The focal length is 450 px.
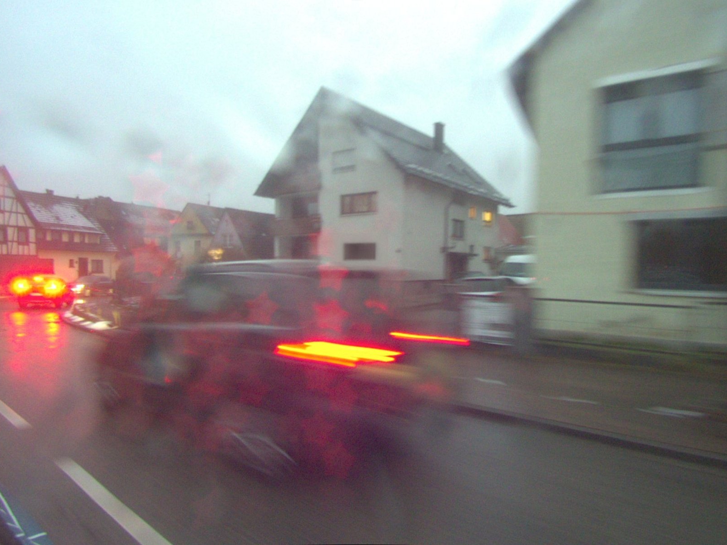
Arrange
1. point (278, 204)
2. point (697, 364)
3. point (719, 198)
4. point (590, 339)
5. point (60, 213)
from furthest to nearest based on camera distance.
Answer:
point (60, 213) → point (278, 204) → point (590, 339) → point (719, 198) → point (697, 364)

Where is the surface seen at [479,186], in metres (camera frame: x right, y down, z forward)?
(8.58, -6.20, 33.71)

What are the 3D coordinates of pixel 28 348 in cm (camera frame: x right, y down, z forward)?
(-724, 160, 973)

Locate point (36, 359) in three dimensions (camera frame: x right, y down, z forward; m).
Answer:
(-6.01, 1.55, 8.27)

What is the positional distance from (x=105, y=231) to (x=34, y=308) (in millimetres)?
29317

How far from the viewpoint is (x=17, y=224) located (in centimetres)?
3421

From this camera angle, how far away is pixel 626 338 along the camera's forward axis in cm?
888

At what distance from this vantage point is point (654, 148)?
28.5ft

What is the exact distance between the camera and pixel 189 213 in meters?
60.1

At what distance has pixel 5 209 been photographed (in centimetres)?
3303

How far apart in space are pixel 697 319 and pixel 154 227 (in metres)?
63.9

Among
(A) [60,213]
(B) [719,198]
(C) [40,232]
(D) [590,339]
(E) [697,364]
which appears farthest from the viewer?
(A) [60,213]

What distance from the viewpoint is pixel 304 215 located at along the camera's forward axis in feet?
112

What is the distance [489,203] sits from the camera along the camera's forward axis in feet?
116

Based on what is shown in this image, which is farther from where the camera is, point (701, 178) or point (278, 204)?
point (278, 204)

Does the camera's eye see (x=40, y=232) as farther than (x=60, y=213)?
No

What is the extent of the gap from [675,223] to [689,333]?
78.0 inches

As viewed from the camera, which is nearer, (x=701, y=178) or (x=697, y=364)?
(x=697, y=364)

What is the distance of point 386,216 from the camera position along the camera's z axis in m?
26.4

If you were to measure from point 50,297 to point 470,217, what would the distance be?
25998 mm

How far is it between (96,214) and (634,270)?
208ft

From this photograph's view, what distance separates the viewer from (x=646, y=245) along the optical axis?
873 centimetres

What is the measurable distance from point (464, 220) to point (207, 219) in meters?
39.8
